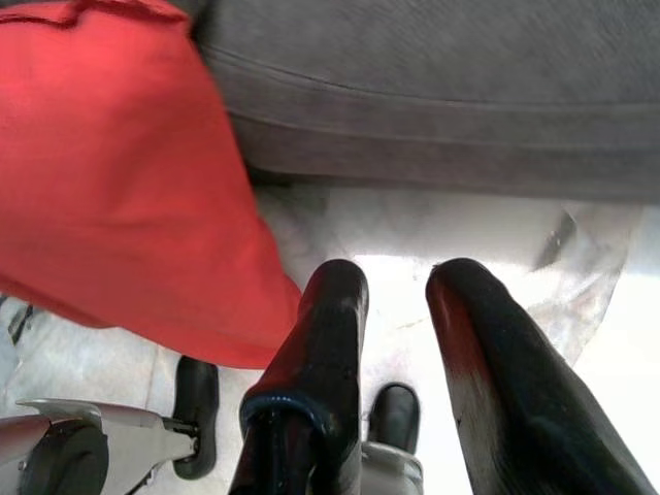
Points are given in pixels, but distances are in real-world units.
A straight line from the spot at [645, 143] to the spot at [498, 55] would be 144 millimeters long.
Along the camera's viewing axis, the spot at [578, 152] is 327 millimeters out.
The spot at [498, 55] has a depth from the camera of 261 millimeters.
